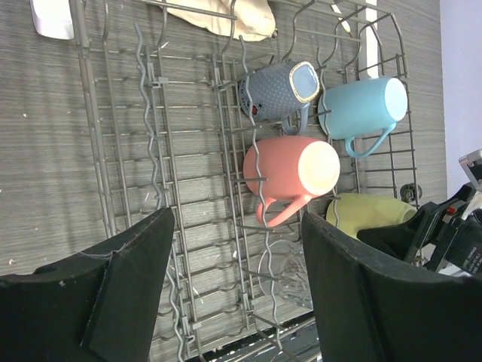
Operator: With col = 1 - int(2 * x / width), which index would the light blue mug near (367, 105) get, column 1 or column 0?
Robot: column 0
Operator: If a scanner swept across the photo starting from its left edge, which would it reach first, the grey-blue mug near (283, 88) or the light blue mug near (367, 105)?
Robot: the grey-blue mug
Operator: In the camera view, is neither 'the gripper is left of the pink mug near (300, 166)' nor 'the pink mug near (300, 166) is right of the gripper' false?
Robot: yes
